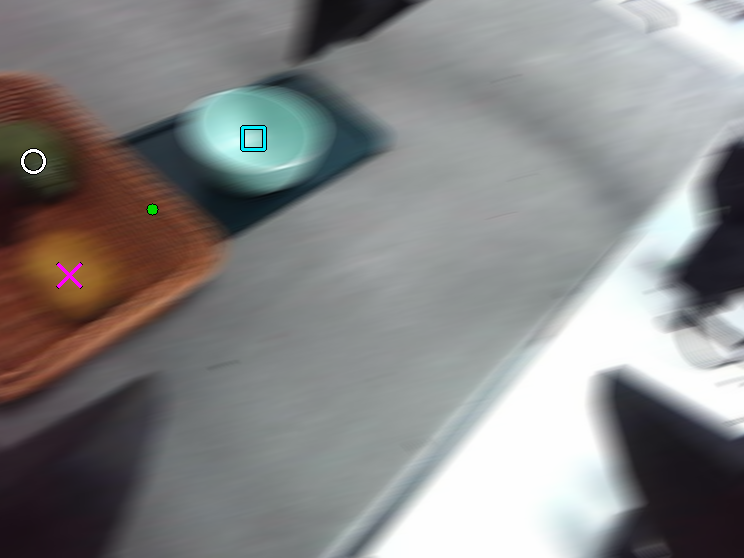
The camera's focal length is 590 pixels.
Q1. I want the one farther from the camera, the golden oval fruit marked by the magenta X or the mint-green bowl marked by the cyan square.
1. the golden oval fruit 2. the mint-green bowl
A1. 2.

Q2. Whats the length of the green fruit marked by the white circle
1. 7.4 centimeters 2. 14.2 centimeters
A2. 1.

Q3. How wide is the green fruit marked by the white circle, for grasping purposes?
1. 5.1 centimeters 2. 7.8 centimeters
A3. 1.

